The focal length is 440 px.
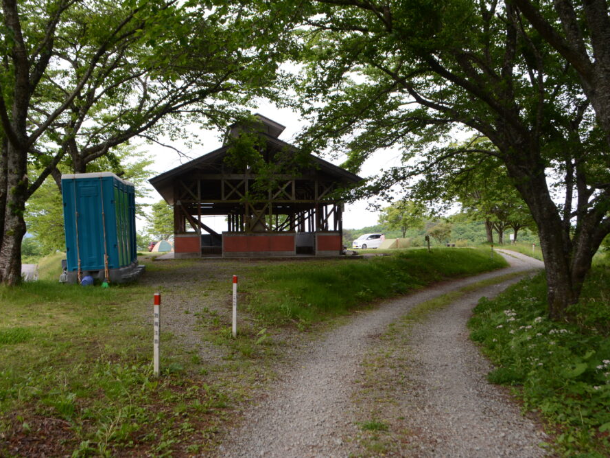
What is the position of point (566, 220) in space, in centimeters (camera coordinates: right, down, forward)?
(530, -18, 886)

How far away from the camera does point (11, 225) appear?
10903 mm

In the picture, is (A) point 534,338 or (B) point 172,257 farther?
(B) point 172,257

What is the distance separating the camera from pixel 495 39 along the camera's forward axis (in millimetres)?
9380

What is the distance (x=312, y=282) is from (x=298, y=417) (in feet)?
25.5

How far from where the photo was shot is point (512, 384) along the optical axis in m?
5.41

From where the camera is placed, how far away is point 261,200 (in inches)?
564

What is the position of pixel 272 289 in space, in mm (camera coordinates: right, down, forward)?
(-851, 1557, 11266)

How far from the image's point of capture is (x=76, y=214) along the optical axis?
11590 mm

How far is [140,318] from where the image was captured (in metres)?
8.21

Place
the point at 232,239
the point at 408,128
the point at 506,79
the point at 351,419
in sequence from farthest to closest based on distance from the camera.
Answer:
the point at 232,239 → the point at 408,128 → the point at 506,79 → the point at 351,419

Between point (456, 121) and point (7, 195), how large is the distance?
11044 millimetres

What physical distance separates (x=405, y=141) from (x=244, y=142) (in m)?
5.62

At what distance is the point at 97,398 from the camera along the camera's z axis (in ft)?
14.6

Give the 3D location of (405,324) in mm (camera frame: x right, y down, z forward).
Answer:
(2168, 2052, 9397)

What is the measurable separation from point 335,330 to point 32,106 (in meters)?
13.2

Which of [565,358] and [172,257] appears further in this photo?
[172,257]

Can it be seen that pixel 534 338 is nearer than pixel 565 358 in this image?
No

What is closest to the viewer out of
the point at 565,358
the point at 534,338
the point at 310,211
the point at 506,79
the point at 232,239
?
the point at 565,358

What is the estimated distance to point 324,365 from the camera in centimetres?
630

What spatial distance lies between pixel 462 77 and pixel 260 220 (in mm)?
14553

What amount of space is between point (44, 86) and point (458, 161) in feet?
44.8

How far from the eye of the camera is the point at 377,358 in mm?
6616
